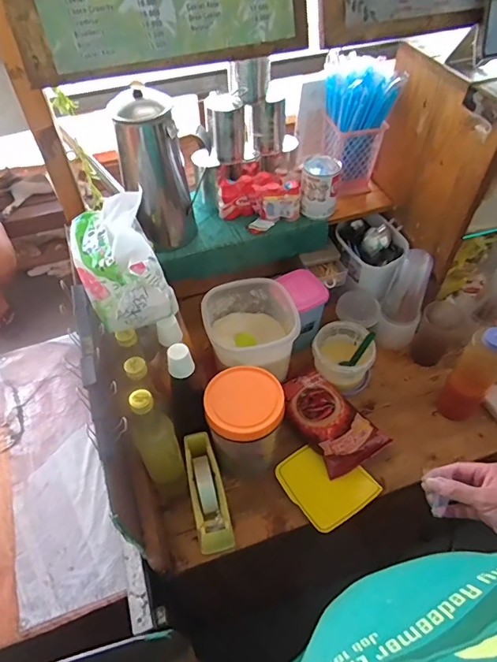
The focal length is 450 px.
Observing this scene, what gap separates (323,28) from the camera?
0.59 m

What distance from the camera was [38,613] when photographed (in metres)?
0.74

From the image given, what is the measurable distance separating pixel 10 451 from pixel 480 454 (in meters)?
0.92

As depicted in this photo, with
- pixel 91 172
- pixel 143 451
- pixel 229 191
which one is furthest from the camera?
pixel 229 191

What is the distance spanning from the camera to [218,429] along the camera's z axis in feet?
2.21

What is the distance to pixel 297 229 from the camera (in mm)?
902

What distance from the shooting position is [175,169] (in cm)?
78.2

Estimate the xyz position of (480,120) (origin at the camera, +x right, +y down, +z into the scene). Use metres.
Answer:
(0.352, -0.318, 0.677)

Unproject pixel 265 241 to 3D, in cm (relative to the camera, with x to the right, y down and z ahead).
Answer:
(3.4, -17.7, 88.4)

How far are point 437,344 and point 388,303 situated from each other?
133 millimetres

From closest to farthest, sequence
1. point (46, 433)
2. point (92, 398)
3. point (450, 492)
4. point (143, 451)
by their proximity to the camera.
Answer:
1. point (450, 492)
2. point (92, 398)
3. point (143, 451)
4. point (46, 433)

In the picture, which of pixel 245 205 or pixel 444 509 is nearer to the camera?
pixel 444 509

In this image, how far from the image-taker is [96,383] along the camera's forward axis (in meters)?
0.60

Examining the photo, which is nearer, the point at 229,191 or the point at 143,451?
the point at 143,451

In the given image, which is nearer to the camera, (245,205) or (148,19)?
(148,19)

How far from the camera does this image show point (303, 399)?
0.84 m

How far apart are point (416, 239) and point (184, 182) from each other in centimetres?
47.5

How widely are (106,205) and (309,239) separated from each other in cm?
42.7

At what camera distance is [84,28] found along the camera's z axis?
51.2 cm

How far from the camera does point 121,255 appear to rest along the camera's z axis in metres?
0.61

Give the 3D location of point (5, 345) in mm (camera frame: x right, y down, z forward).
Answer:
(-1045, 63, 1929)

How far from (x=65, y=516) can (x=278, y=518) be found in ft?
1.33

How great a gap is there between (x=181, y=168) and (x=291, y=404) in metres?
0.47
